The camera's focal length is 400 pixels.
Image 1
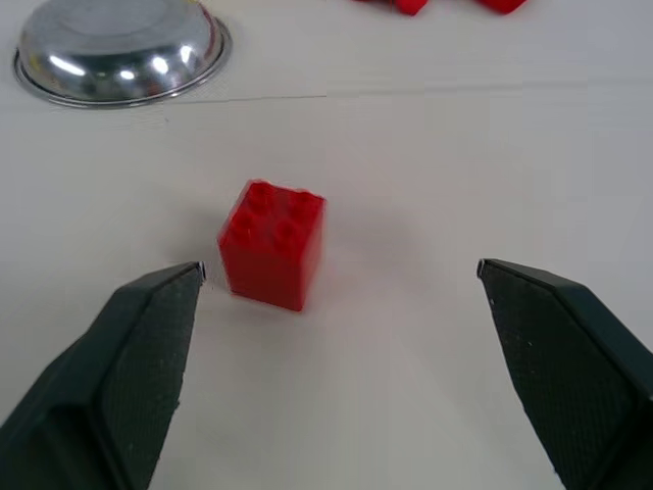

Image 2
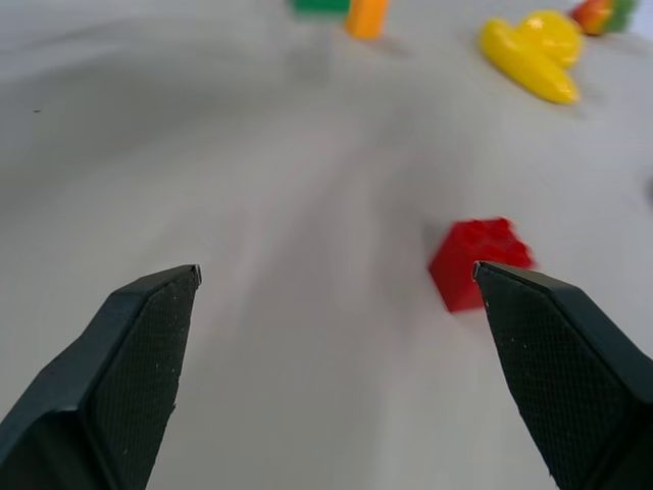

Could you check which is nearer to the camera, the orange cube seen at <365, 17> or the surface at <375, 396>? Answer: the surface at <375, 396>
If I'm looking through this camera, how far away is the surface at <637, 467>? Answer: 2.3 inches
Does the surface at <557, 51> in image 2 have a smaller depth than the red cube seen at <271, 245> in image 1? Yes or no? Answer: no
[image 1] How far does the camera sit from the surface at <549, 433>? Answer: 2.9 inches
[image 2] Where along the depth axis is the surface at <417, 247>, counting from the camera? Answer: 9.1 inches
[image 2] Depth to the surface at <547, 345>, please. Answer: 2.9 inches
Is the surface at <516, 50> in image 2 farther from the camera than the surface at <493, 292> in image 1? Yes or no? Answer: yes
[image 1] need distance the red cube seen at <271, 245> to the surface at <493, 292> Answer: 3.1 inches
